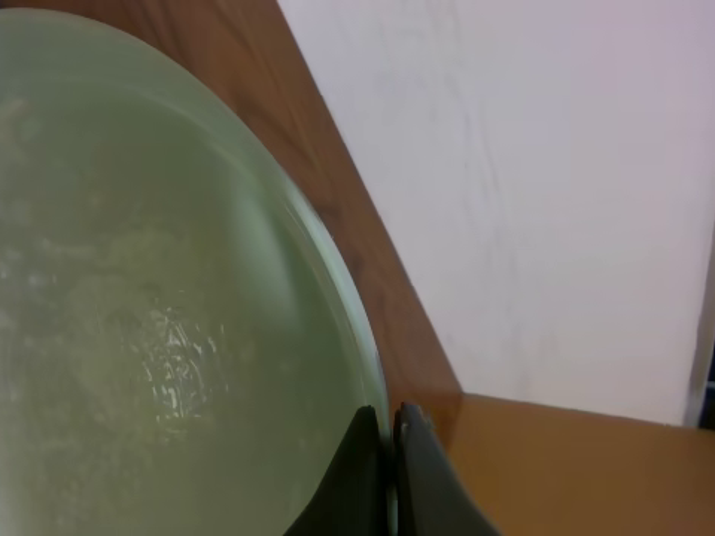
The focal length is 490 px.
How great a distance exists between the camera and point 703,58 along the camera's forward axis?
1.143ft

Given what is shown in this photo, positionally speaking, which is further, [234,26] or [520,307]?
[520,307]

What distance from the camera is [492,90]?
43.2cm

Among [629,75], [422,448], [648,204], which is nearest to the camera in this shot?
[422,448]

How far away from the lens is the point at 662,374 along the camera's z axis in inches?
25.79

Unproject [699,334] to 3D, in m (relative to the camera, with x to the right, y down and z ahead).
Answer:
(0.418, 0.081, 0.570)

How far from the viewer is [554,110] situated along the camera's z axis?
424 mm

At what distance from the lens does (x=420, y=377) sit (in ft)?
2.46

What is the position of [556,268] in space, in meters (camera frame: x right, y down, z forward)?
(0.241, 0.001, 0.575)

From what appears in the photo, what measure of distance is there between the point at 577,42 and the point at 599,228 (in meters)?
0.21

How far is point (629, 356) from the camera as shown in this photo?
2.133ft

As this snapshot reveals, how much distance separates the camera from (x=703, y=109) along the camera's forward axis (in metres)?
0.38

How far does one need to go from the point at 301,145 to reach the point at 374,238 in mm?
175

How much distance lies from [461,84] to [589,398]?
0.57m

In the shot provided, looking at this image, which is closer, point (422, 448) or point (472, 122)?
point (422, 448)

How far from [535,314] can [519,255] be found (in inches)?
4.81

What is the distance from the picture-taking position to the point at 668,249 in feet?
1.62

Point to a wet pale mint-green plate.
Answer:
(112, 298)
